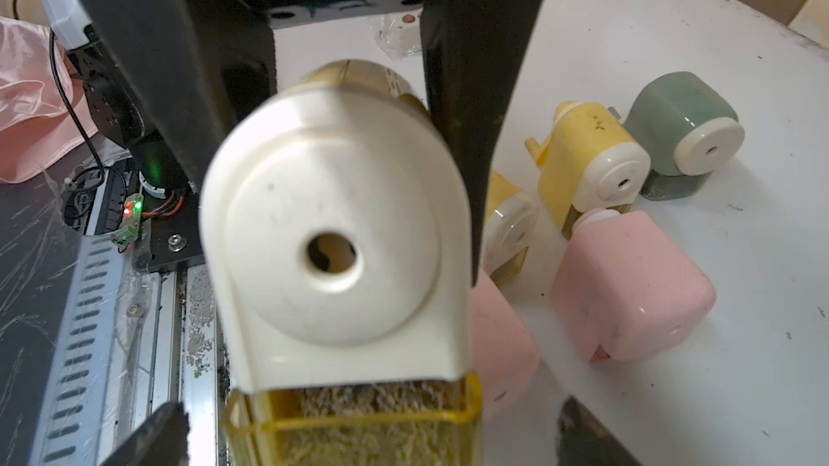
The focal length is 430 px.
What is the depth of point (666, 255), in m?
0.244
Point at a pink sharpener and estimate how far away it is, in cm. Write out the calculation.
Position in the image: (633, 293)
Endpoints: (572, 337), (671, 239)
Apparent span = sqrt((671 - 572)^2 + (337 - 239)^2) = 139 px
Physical span ≈ 8.3 cm
Depth = focal length * physical span / apparent span = 430 * 8.3 / 139 = 25.7 cm
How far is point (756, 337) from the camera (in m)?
0.287
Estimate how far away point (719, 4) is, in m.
0.593
